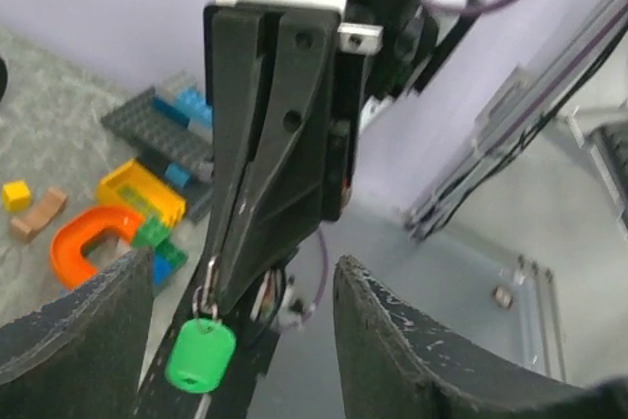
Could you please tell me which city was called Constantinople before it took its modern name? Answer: Istanbul was formerly called Constantinople.
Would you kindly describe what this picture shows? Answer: A black robotic gripper holds a small ring attached to a bright green object, with colourful toy pieces on a grey surface to the left and metal framing and cables to the right.
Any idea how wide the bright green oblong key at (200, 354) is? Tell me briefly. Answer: Measured across, the bright green oblong key at (200, 354) comes to 0.9 in.
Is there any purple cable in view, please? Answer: Yes, there is.
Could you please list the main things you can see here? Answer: Robot grippers, a green-headed item, toy blocks, cables
